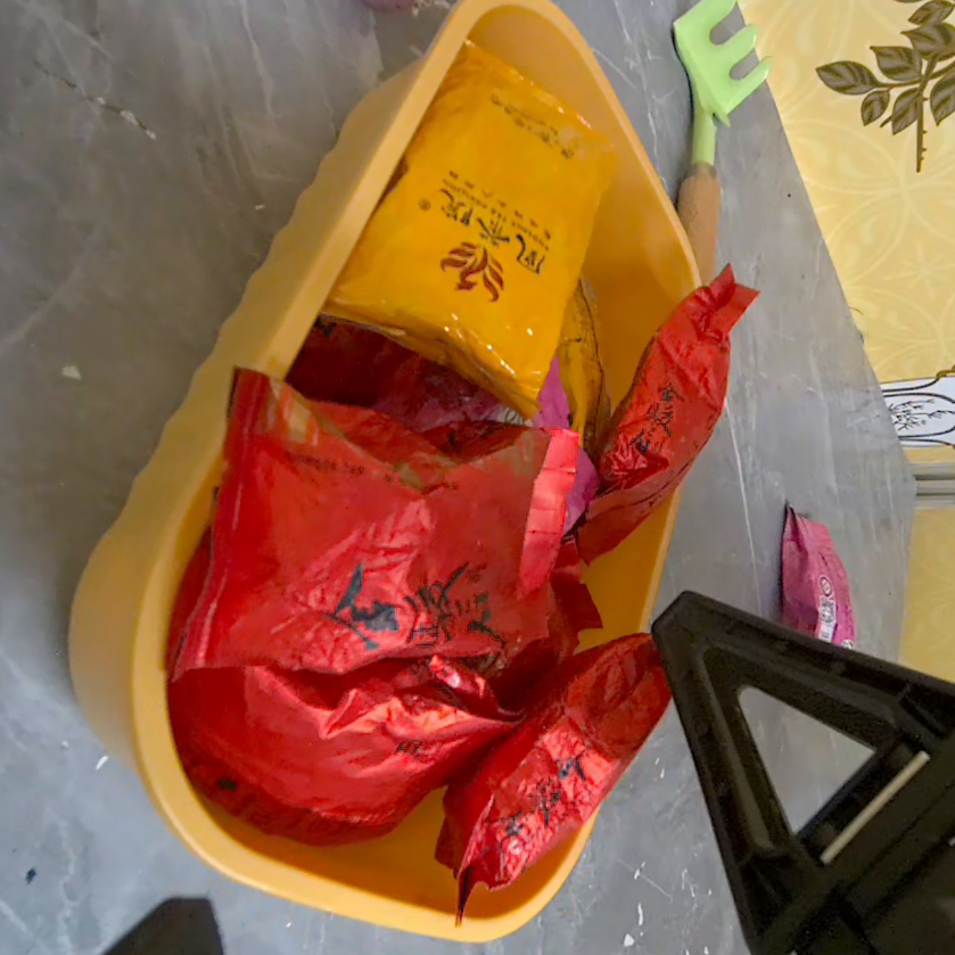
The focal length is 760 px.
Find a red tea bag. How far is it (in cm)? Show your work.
Position in the image: (675, 402)
Edge pixels: (625, 397), (708, 438)
Size in the image = √((708 - 625)² + (438 - 397)²) = 93 px
True size ≈ 3.1 cm
Depth = focal length × true size / size in the image = 760 × 3.1 / 93 = 25.3 cm
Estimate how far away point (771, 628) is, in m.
0.187
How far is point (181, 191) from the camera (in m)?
0.208
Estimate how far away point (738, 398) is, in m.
0.504
